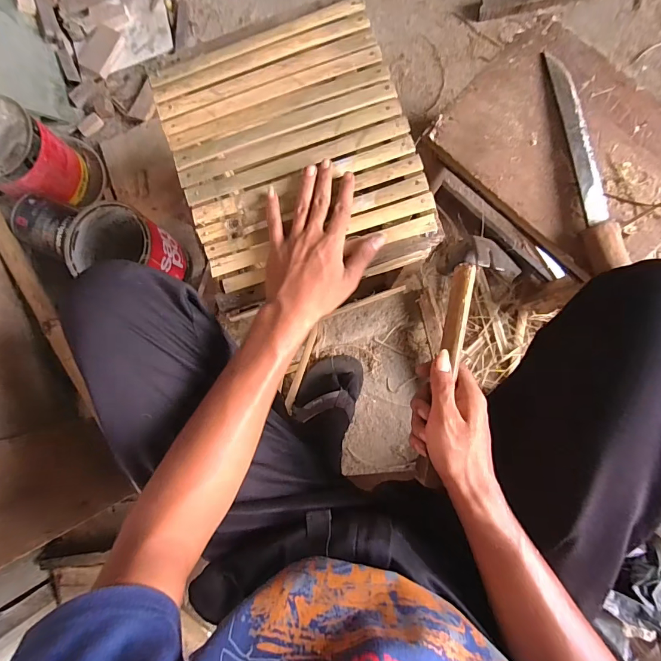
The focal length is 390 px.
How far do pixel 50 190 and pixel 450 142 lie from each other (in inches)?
28.68

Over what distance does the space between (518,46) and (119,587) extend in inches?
29.13

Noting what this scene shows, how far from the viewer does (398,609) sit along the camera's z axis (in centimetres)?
28.6

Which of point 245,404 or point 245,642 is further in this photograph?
point 245,404

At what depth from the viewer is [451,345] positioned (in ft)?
1.27

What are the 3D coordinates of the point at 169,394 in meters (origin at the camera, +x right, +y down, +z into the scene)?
(-0.160, 0.064, 0.370)

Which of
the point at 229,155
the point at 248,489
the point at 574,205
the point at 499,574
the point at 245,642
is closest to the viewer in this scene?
the point at 245,642

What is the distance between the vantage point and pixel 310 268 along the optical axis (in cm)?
39.5

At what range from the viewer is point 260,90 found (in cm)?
45.8

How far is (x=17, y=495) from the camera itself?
22.14 inches

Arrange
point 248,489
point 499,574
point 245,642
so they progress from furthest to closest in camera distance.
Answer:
point 248,489 → point 499,574 → point 245,642

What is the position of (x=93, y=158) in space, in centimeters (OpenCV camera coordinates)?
(-52.2, -37.5, 84.3)

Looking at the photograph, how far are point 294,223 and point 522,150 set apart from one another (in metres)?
0.33

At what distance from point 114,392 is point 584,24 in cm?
99.4

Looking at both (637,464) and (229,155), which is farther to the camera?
(229,155)

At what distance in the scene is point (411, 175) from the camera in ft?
1.45

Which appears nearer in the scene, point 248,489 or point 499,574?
point 499,574

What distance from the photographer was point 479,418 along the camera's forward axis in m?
0.35

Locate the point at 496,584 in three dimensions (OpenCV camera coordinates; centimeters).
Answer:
(14.7, 22.7, 33.9)

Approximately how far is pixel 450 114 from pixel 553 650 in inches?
23.65

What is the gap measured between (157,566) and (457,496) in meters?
0.26

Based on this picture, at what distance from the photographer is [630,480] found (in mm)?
347

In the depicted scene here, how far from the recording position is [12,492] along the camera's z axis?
1.832ft
